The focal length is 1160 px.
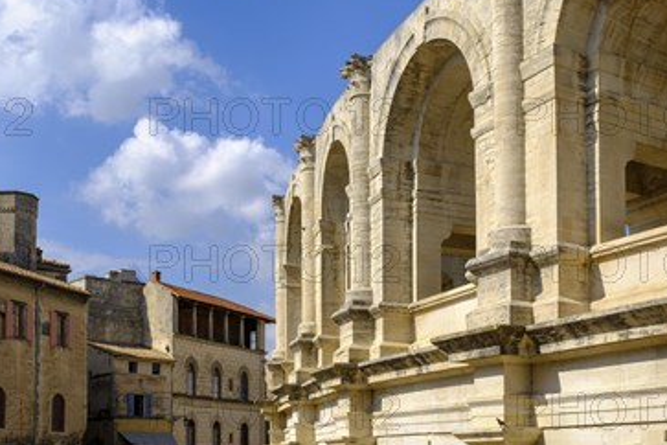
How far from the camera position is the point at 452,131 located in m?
16.9

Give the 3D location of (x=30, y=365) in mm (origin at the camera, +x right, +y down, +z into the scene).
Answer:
(-11024, 5169, 42407)

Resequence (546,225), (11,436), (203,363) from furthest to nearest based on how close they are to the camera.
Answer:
(203,363), (11,436), (546,225)

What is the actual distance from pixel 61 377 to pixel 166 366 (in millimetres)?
8099

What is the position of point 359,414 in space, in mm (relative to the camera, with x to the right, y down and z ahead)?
(369, 2751, 16792)

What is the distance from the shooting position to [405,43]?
53.5 ft

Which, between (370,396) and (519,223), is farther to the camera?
(370,396)

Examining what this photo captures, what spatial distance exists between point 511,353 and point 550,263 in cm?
100

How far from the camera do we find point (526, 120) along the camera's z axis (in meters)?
12.5

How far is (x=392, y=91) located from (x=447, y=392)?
466 cm

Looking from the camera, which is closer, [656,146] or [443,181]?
[656,146]

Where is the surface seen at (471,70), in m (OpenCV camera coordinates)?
(1.67, -1.84, 14.01)

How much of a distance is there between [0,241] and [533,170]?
4061cm

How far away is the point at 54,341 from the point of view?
145ft

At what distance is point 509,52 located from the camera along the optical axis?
12.6 m

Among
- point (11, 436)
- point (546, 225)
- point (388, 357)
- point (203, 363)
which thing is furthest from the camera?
point (203, 363)

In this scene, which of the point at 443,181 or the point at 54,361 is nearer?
the point at 443,181

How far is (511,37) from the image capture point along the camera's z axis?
1264 cm

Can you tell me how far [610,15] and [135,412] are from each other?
4142 centimetres

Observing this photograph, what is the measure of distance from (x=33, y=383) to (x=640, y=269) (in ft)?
114

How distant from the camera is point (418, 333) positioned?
16253mm

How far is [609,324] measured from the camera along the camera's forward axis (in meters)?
10.7

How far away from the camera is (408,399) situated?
15540 millimetres
